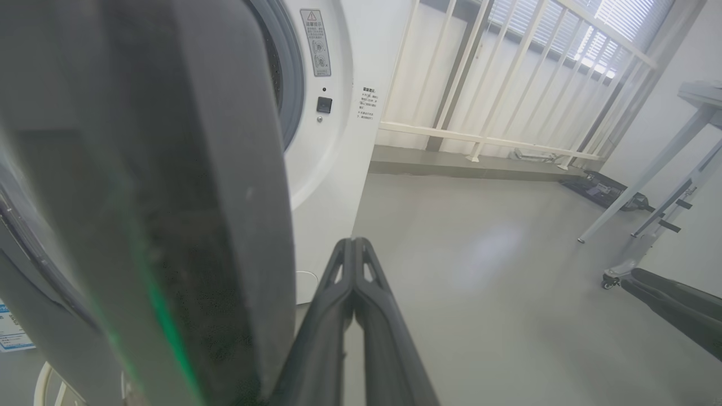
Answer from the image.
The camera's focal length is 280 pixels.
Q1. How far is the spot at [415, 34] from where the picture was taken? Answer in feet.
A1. approximately 4.2 ft

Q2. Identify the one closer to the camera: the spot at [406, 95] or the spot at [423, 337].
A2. the spot at [423, 337]

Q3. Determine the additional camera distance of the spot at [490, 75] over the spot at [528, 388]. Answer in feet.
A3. approximately 3.0 ft

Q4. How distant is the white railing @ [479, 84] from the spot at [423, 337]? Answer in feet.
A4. approximately 4.5 ft

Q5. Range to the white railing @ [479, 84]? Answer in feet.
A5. approximately 5.0 ft

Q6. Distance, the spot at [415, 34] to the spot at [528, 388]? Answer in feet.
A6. approximately 4.5 ft

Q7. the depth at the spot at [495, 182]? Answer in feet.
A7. approximately 5.6 ft

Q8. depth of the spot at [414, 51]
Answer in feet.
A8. approximately 4.3 ft

